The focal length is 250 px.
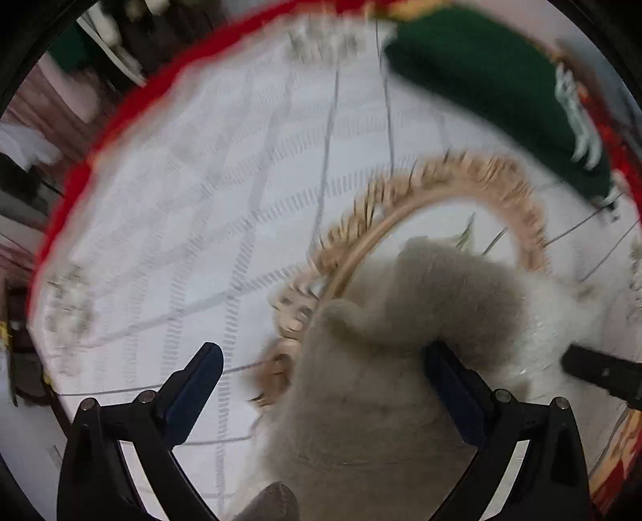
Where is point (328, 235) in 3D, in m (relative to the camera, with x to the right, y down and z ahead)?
(0.004, -0.026, 0.183)

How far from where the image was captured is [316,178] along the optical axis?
0.196 m

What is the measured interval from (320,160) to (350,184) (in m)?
0.037

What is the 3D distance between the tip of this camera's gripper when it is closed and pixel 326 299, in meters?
0.043

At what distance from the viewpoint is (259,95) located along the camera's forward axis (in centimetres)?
23.2

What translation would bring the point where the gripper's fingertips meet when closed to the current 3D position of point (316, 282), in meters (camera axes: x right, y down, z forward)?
(-0.005, -0.026, 0.045)

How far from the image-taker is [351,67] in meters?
0.233

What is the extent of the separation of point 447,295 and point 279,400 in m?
0.132

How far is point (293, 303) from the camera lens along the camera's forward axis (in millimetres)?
173

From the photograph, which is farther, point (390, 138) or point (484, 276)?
point (390, 138)

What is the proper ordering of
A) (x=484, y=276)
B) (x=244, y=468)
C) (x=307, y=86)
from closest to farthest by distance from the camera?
(x=484, y=276)
(x=244, y=468)
(x=307, y=86)

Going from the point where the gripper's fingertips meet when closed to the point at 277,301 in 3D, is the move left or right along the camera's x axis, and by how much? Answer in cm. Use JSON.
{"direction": "left", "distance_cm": 3.3}

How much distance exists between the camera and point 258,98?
231mm

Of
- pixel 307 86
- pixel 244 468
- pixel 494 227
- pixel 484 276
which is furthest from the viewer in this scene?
pixel 307 86

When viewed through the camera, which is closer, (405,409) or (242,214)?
(405,409)

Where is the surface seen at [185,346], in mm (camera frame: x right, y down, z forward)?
(-110, 61, 167)

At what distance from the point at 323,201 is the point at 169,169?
0.184 metres

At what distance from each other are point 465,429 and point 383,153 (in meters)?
0.210

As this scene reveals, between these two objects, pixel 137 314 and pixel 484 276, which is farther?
pixel 137 314

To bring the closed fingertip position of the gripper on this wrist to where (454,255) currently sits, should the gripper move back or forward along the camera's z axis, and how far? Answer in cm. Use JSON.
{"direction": "back", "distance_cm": 3.0}

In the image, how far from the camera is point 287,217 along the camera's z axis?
0.190 metres

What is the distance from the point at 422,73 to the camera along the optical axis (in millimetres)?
191

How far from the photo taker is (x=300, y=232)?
0.185 meters

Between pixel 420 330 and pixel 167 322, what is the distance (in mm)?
192

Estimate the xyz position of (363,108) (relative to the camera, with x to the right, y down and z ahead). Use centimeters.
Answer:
(4.2, -16.8, 21.2)

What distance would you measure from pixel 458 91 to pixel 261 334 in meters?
0.310

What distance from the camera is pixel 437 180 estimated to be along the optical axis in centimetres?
18.8
